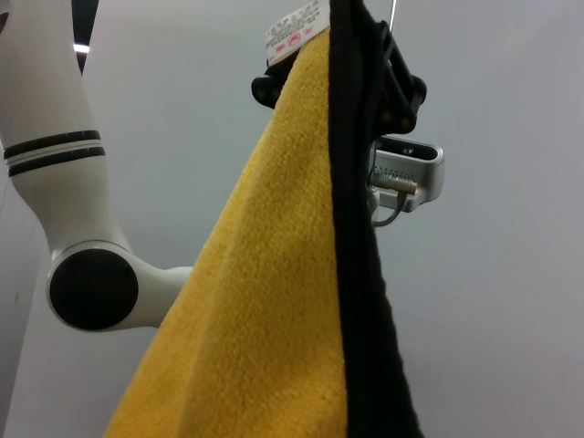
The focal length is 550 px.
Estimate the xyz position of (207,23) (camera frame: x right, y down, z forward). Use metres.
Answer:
(-0.120, -0.262, 0.737)

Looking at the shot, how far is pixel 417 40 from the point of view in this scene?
0.743 metres

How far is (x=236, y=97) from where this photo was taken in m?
0.726

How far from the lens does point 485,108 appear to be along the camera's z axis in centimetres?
73.8

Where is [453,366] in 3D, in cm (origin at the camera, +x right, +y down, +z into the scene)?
(19.6, 18.3, 70.0)

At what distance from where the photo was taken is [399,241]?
713mm

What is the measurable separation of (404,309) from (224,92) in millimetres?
366

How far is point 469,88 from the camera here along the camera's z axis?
2.426 feet

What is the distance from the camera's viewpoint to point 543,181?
28.72 inches

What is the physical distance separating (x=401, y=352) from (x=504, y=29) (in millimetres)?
452

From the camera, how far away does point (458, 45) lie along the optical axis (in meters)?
0.745

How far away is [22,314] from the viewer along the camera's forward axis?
2.392ft

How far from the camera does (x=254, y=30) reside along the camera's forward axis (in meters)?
0.737

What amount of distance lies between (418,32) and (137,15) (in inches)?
14.73

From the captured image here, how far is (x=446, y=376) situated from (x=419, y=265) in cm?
14.2

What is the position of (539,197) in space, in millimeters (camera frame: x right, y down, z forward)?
(314, -30, 726)

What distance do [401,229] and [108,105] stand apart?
41.3 centimetres

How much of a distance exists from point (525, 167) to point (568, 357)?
248 millimetres
